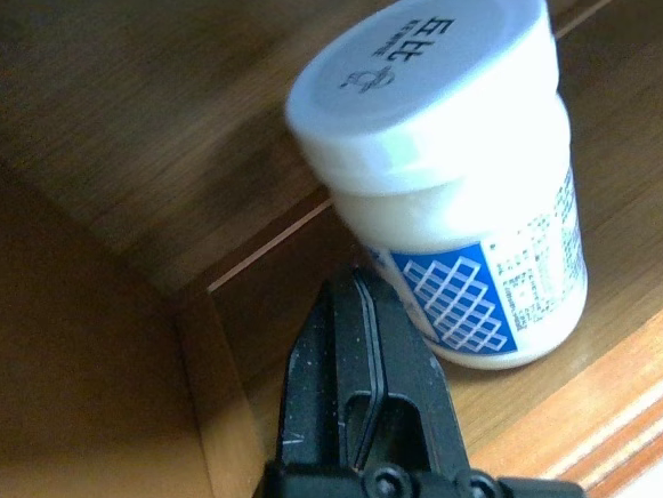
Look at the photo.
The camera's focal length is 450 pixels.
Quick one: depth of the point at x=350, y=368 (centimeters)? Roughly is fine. Approximately 7 cm
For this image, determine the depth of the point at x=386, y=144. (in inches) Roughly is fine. Approximately 3 in
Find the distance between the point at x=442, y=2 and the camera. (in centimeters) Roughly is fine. Approximately 10 cm
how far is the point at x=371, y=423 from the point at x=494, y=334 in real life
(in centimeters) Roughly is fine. Approximately 6 cm
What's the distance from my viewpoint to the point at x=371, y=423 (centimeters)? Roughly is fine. Approximately 7 cm
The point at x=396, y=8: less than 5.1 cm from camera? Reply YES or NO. NO
